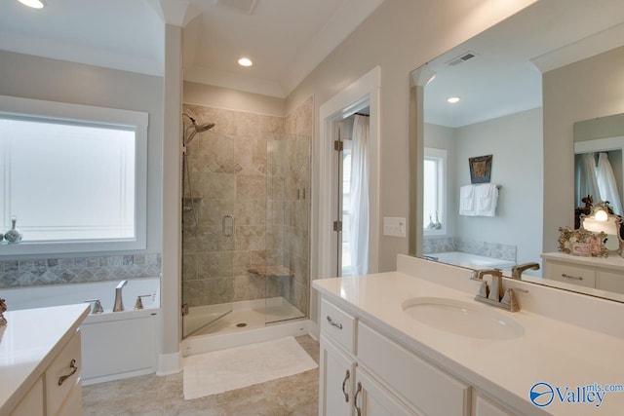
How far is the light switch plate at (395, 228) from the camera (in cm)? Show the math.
Edge pixels: (383, 227), (407, 227)
Real size ~ 14.7 cm
Size in the image = 407 - 383 = 24 px
Focal length ~ 270 px
Distance = focal length * real size / size in the image = 270 * 14.7 / 24 = 165.4 cm
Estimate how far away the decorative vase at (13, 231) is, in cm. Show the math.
Edge pixels: (13, 217), (12, 243)
Real size ~ 24.1 cm
Size in the image = sqrt((13 - 12)**2 + (243 - 217)**2) = 26 px
Distance = focal length * real size / size in the image = 270 * 24.1 / 26 = 250.3 cm
